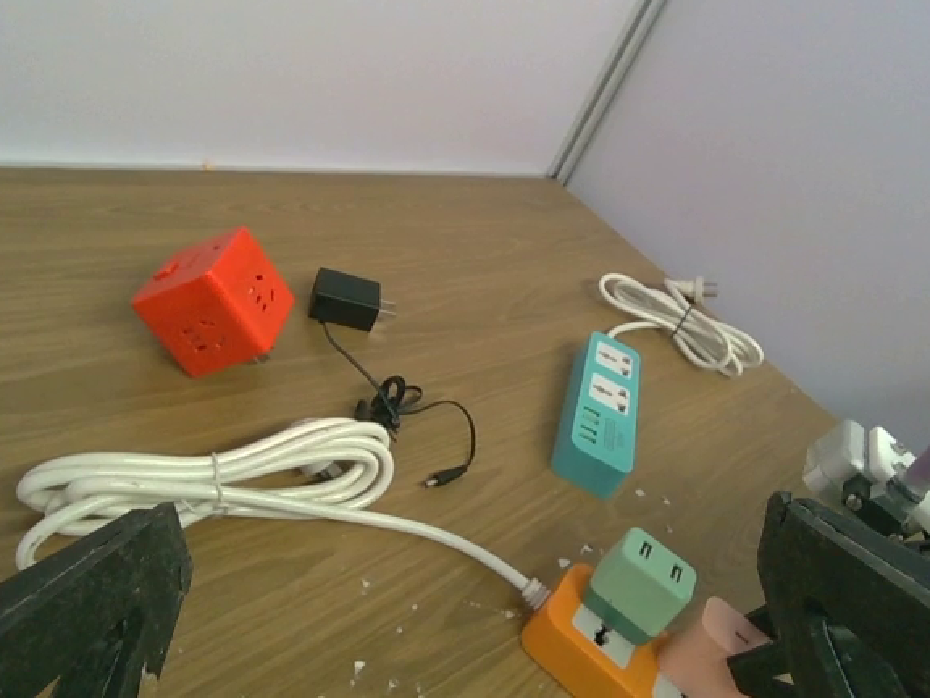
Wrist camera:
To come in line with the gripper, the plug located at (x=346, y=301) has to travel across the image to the right.
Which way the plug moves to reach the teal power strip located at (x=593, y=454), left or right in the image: right.
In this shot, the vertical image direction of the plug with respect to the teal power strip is up.
